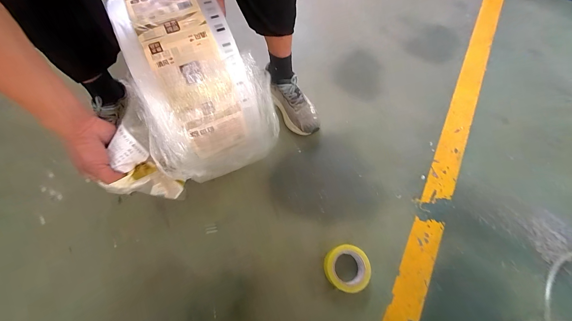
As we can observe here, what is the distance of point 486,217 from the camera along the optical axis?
0.73m

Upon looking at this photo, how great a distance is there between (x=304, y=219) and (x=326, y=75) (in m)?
0.64

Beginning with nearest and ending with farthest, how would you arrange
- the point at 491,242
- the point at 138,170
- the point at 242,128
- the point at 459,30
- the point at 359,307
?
the point at 138,170 < the point at 242,128 < the point at 359,307 < the point at 491,242 < the point at 459,30

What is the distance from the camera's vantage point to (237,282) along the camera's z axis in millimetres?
656

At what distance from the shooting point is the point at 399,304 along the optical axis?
63.9 cm

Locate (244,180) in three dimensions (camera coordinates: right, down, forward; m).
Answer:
(-0.124, 0.061, 0.763)

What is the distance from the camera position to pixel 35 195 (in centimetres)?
67.9

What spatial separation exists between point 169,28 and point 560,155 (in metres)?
1.24

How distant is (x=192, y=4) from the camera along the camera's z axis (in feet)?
1.48

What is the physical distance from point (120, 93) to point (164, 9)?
15.29 inches

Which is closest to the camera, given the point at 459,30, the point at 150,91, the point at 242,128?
the point at 150,91

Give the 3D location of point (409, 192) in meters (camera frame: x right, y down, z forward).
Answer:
(0.373, 0.096, 0.752)

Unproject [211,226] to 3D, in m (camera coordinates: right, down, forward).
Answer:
(-0.208, 0.184, 0.700)

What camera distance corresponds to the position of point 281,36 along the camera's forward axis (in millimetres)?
620

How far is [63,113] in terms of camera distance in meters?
0.36

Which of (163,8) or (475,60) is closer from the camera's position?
(163,8)

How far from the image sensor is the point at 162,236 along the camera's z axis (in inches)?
26.38

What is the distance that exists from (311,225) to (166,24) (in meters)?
0.58

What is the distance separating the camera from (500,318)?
0.63 meters

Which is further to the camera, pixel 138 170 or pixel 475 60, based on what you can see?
pixel 475 60

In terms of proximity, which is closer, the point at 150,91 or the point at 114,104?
the point at 150,91

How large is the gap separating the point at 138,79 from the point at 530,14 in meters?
1.54

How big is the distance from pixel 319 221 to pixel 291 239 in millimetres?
92
